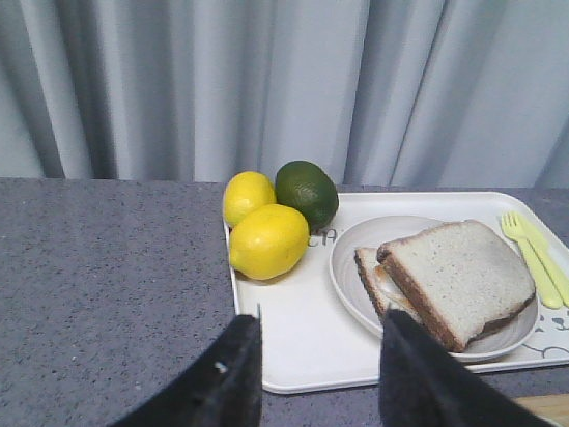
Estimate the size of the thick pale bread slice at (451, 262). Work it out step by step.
Physical span ≈ 10.0 cm
Edge pixels: (428, 229), (494, 322)
Span in the image = √((494 − 428)² + (322 − 229)²) = 114 px
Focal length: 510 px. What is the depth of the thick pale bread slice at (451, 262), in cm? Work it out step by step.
Distance = focal length × physical span ÷ span in the image = 510 × 10.0 ÷ 114 = 44.7 cm
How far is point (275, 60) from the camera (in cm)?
58.3
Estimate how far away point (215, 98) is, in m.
0.56
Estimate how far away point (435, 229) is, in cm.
48.0
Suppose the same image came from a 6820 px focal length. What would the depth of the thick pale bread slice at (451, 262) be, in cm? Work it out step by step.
Distance = focal length × physical span ÷ span in the image = 6820 × 10.0 ÷ 114 = 598.2 cm
